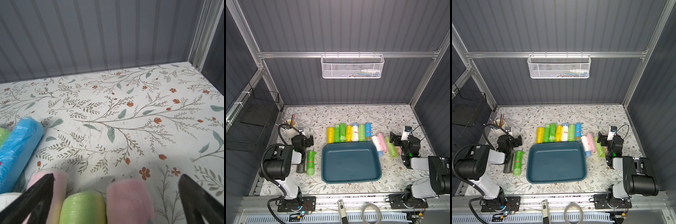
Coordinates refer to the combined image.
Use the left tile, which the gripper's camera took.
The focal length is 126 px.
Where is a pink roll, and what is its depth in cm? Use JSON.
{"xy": [130, 200], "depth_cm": 13.0}
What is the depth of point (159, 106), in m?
0.29
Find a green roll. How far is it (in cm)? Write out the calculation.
Location: (83, 207)
Opposite edges: (62, 207), (105, 207)
Size in pixels = 105 - 62 = 43 px
Real size ~ 4.8 cm
Depth = focal length * real size / size in pixels = 126 * 4.8 / 43 = 14.1 cm
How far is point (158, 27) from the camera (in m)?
0.38
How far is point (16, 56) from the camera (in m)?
0.43
